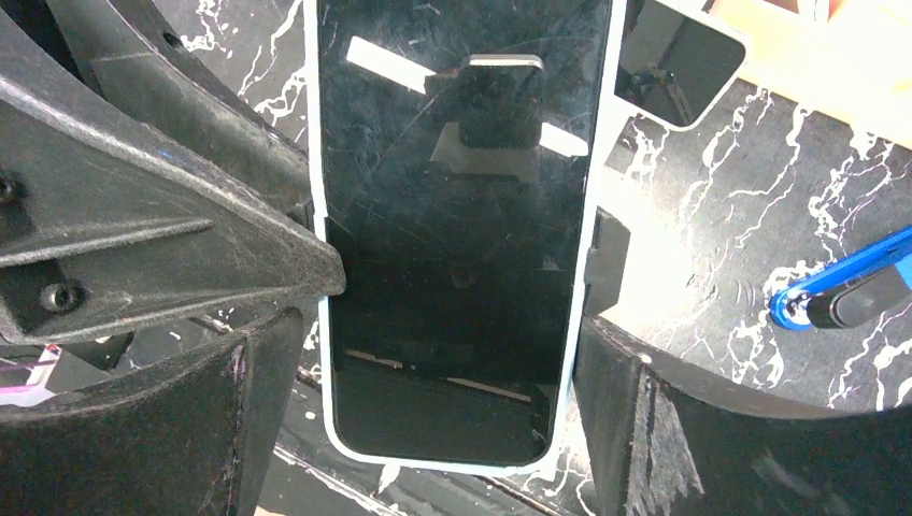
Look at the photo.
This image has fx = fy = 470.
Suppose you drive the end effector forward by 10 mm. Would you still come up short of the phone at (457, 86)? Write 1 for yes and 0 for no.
1

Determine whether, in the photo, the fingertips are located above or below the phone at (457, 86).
below

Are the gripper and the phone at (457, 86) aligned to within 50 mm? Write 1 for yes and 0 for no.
0

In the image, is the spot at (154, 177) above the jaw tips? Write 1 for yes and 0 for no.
1

